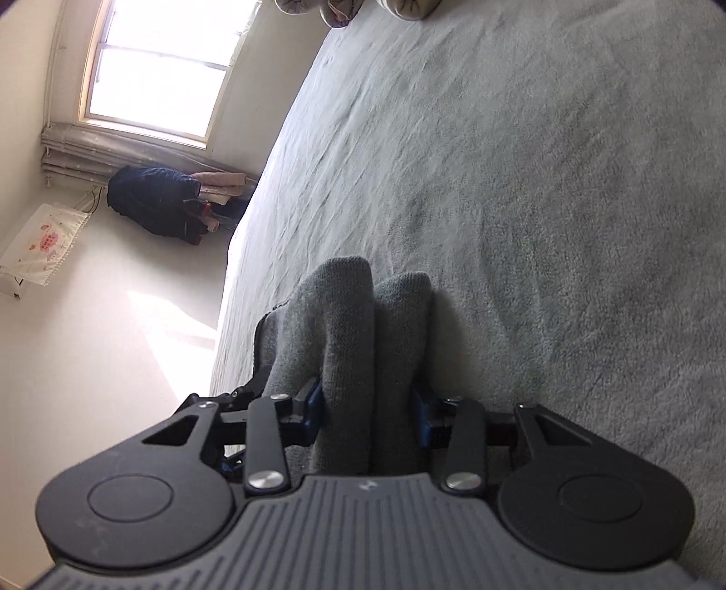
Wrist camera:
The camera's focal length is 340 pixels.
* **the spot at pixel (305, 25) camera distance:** 170.6 centimetres
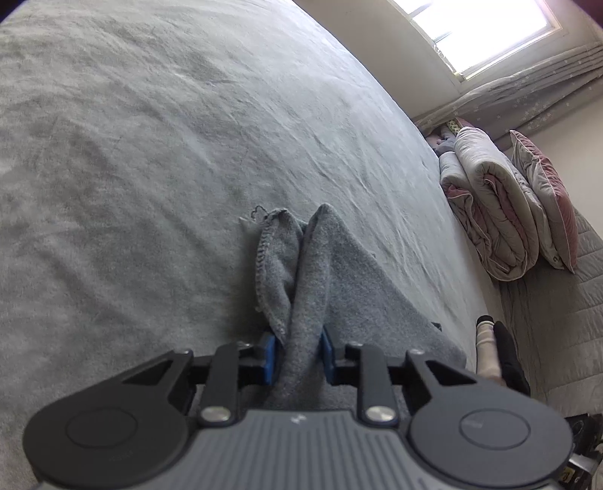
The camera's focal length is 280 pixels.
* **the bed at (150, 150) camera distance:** 14.6 centimetres
